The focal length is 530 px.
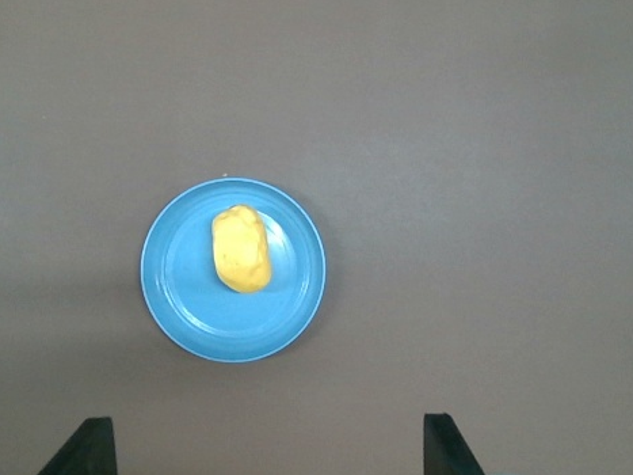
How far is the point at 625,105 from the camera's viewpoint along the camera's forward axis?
1.962 ft

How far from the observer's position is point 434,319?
59.3 cm

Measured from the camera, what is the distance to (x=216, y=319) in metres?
0.573

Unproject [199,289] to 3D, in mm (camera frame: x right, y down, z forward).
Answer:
(-128, 57, 572)

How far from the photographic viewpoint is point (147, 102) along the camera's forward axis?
22.51 inches

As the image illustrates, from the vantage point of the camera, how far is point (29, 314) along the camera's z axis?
57.0 cm

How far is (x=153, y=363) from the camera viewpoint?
0.579 meters

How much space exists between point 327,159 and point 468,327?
247 mm

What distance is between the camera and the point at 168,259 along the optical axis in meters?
0.566

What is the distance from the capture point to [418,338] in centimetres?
59.3

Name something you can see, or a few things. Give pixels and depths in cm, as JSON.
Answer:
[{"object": "plate", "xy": [176, 300], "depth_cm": 56.8}, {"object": "potato", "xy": [239, 249], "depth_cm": 53.4}]

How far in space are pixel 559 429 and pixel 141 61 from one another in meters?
0.626

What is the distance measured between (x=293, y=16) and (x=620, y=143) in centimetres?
39.6

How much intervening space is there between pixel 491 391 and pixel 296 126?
1.214 feet

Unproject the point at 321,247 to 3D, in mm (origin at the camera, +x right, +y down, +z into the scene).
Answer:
(5, 11, 567)
